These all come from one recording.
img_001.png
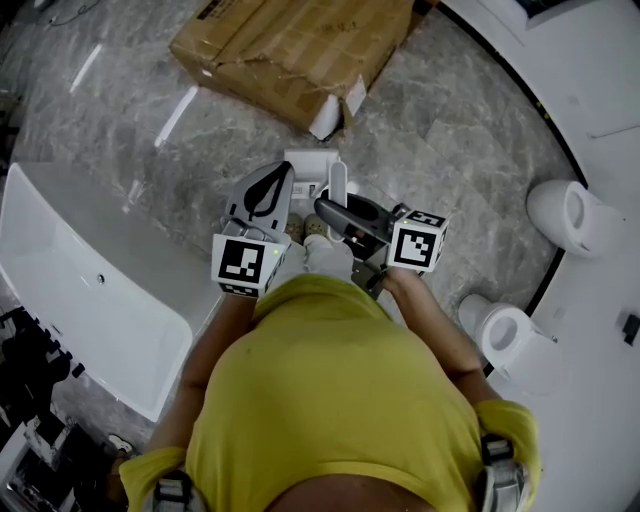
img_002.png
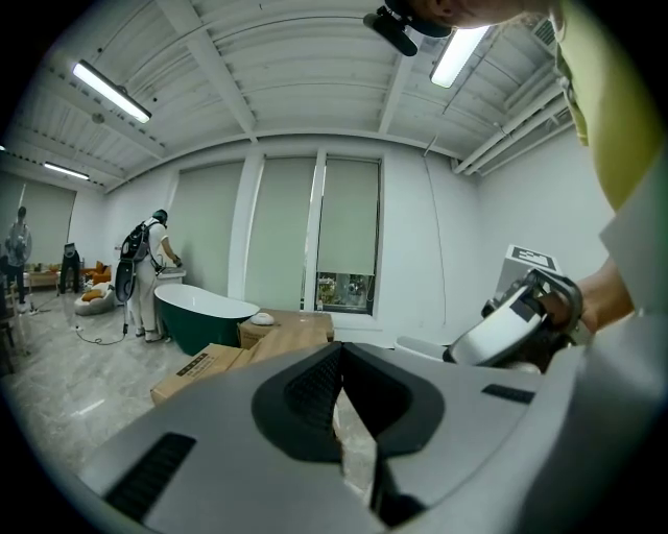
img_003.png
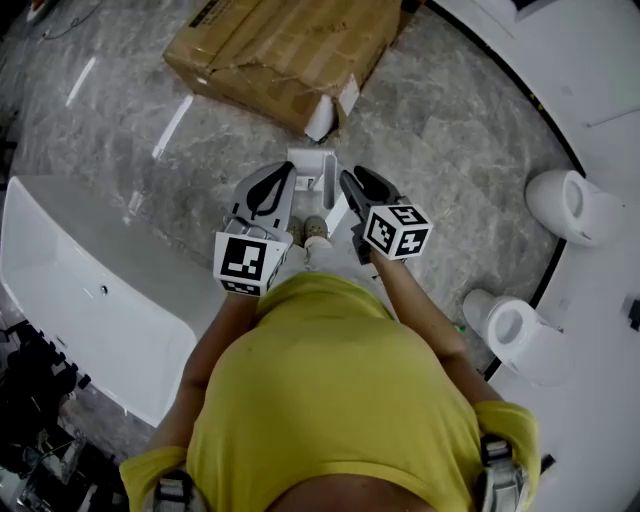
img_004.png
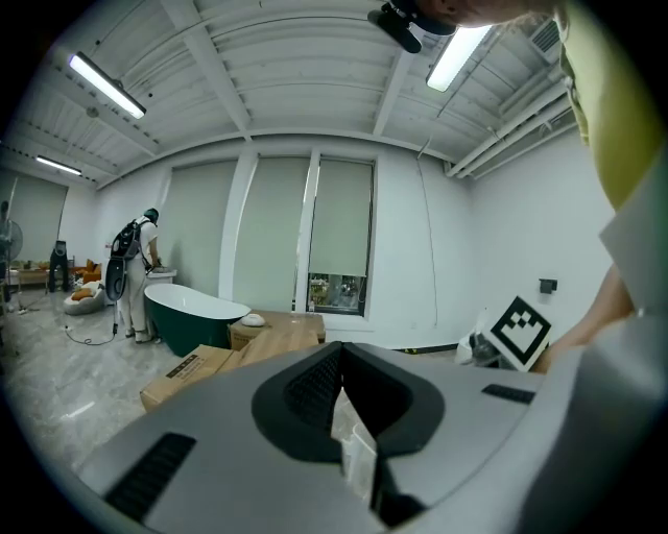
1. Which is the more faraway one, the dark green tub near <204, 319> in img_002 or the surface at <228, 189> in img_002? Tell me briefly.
Probably the surface at <228, 189> in img_002.
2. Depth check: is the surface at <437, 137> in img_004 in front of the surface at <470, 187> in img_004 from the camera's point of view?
Yep
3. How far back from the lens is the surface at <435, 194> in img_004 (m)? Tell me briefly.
1.84 meters.
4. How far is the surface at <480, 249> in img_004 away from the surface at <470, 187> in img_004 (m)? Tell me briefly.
Looks like 1.00 meters.
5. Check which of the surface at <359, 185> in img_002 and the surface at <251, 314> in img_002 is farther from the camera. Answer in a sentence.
That would be the surface at <359, 185> in img_002.
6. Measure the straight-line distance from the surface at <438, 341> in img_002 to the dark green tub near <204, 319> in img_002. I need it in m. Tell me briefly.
2.70 meters
